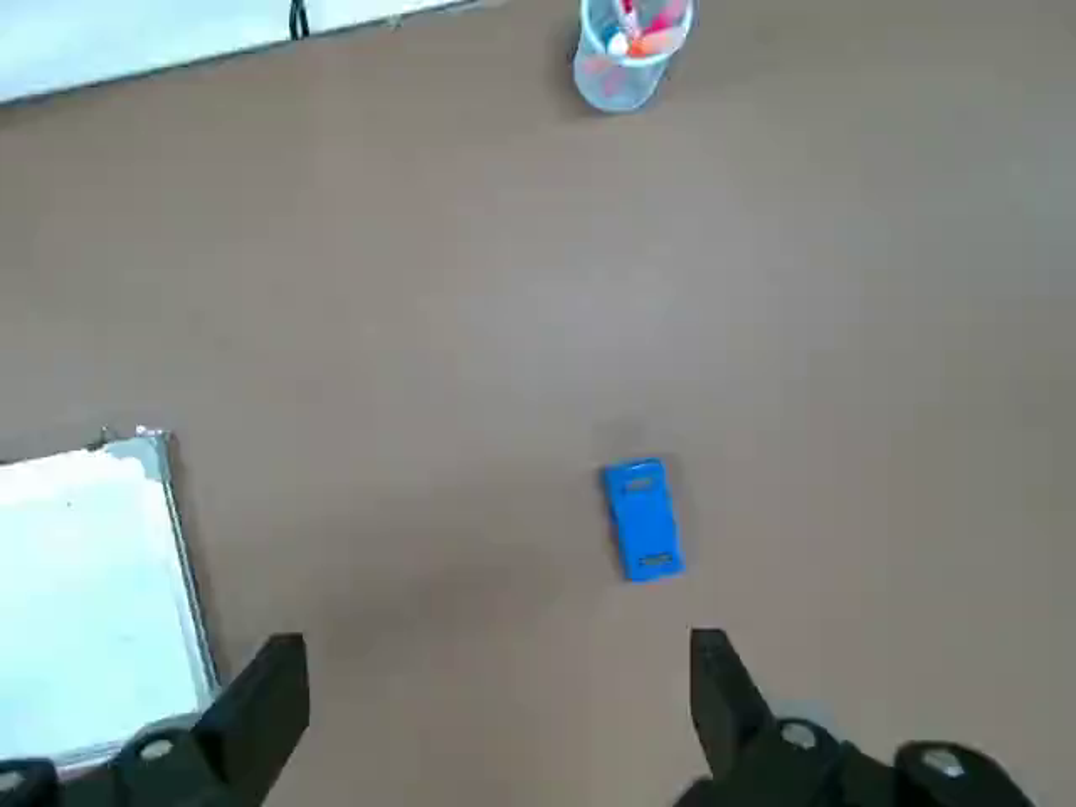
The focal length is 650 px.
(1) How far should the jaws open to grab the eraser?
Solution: 58 millimeters.
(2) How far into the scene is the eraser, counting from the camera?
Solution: 595 millimeters.
